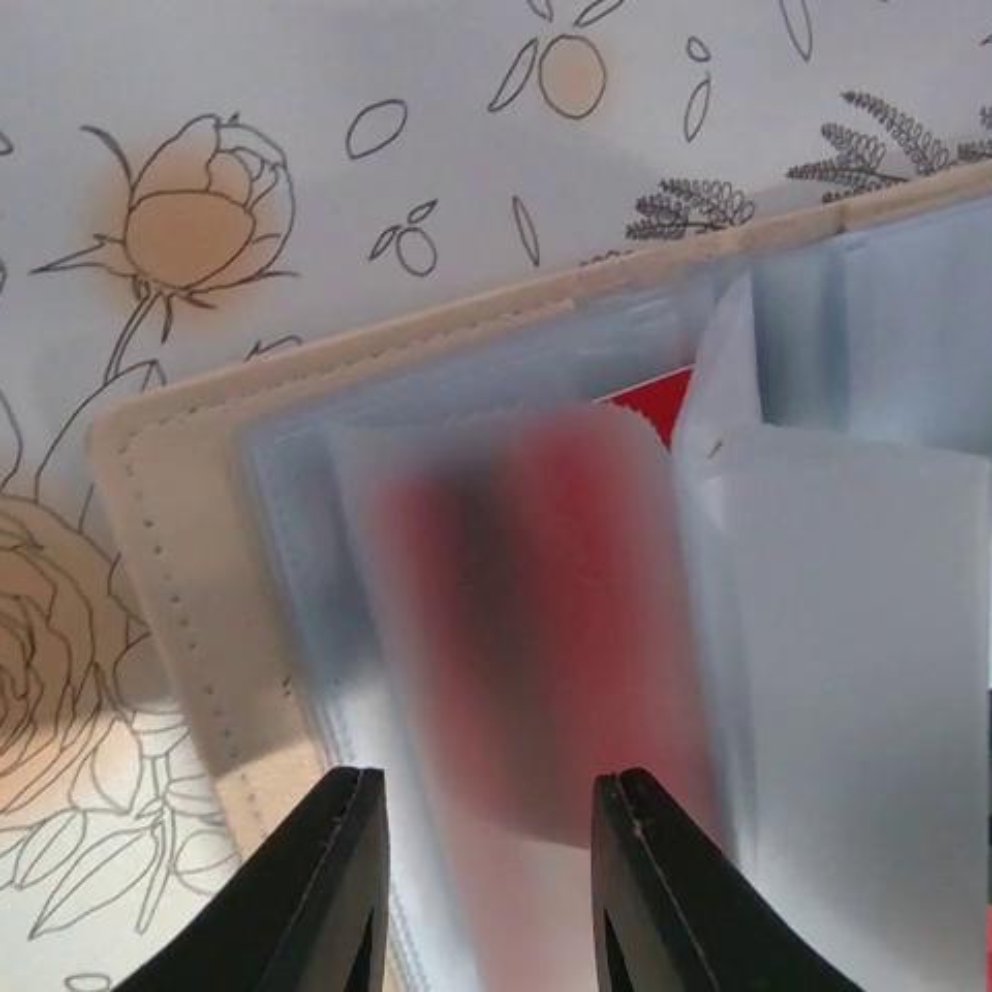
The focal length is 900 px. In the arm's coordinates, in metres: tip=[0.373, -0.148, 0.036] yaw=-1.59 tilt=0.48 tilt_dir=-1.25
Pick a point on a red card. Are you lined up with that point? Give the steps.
Red card: pixel (569, 538)
Going straight down, the gripper lands at: (418, 723)
Offset right in the image ≈ 0.020 m
Offset up in the image ≈ 0.022 m
Image right, in the arm's axes = (cos(yaw), sin(yaw)) = (cos(-1.59), sin(-1.59)) = (-0.019, -1.000)
Image up, in the arm's axes = (-sin(yaw), cos(yaw)) = (1.000, -0.019)
Move = offset right * image right + offset up * image up = 0.020 * (-0.019, -1.000) + 0.022 * (1.000, -0.019) = (0.022, -0.020) m
Goal = tip + move = (0.373, -0.148) + (0.022, -0.020) = (0.395, -0.168) m
Length of the move = sqrt(0.022^2 + (-0.020)^2) = 0.030 m
Lined up (within 0.02 m)? 0.030 >= 0.02, so no
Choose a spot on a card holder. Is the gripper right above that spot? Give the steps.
Card holder: pixel (156, 538)
Going straight down, the gripper lands at: (418, 723)
Offset right in the image ≈ -0.029 m
Offset up in the image ≈ 0.027 m
Image right, in the arm's axes = (cos(yaw), sin(yaw)) = (cos(-1.59), sin(-1.59)) = (-0.019, -1.000)
Image up, in the arm's axes = (-sin(yaw), cos(yaw)) = (1.000, -0.019)
Move = offset right * image right + offset up * image up = -0.029 * (-0.019, -1.000) + 0.027 * (1.000, -0.019) = (0.028, 0.028) m
Goal = tip + move = (0.373, -0.148) + (0.028, 0.028) = (0.401, -0.120) m
Length of the move = sqrt(0.028^2 + 0.028^2) = 0.040 m
Lined up (within 0.02 m)? 0.040 >= 0.02, so no
